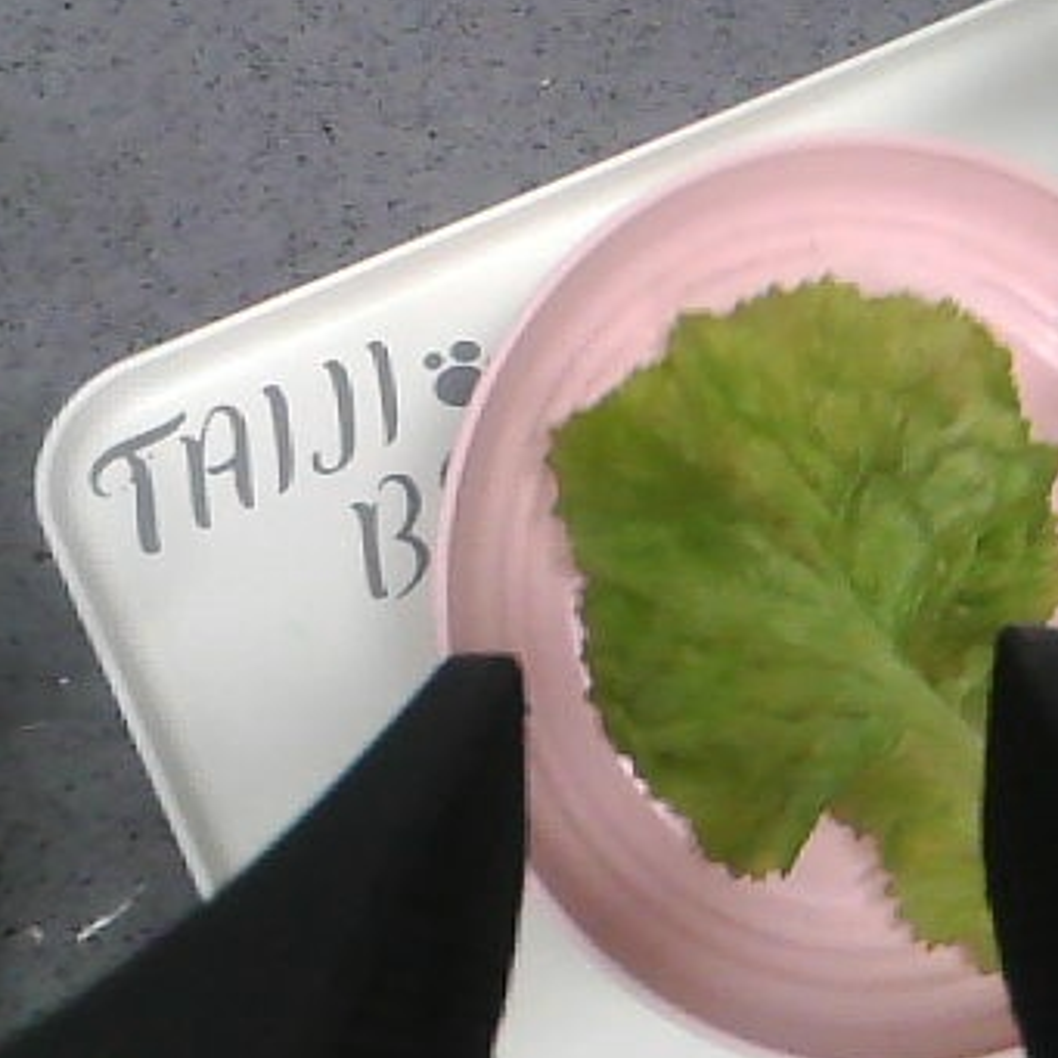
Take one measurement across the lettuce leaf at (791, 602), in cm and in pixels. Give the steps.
Actual size ≈ 13.4 cm
Opposite edges: (741, 869), (852, 287)
Size in the image = √((852 - 741)² + (869 - 287)²) = 592 px
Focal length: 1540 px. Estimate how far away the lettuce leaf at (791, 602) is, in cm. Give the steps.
Depth = focal length × actual size / size in the image = 1540 × 13.4 / 592 = 34.9 cm
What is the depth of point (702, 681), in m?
0.32
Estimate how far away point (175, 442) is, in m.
0.40
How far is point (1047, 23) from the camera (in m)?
0.49
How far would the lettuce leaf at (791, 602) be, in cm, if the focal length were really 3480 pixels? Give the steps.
Depth = focal length × actual size / size in the image = 3480 × 13.4 / 592 = 78.8 cm
